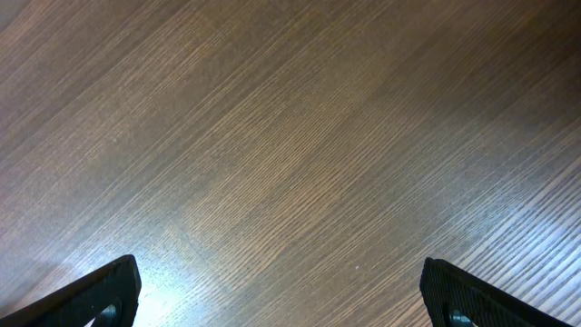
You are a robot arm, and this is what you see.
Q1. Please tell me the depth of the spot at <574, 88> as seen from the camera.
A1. 27 centimeters

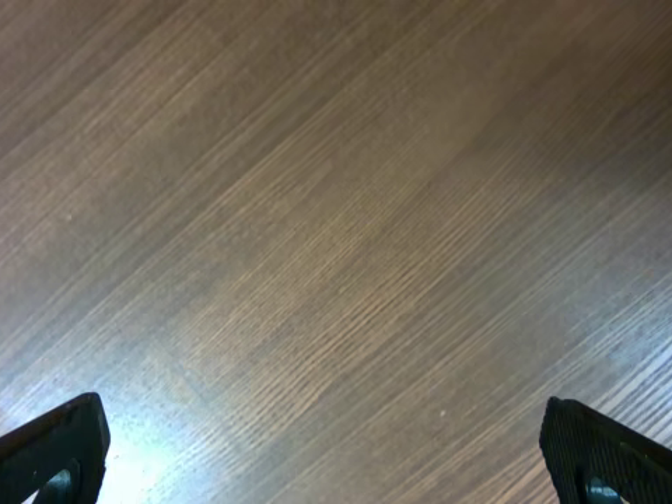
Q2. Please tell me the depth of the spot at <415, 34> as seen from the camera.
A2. 29 centimeters

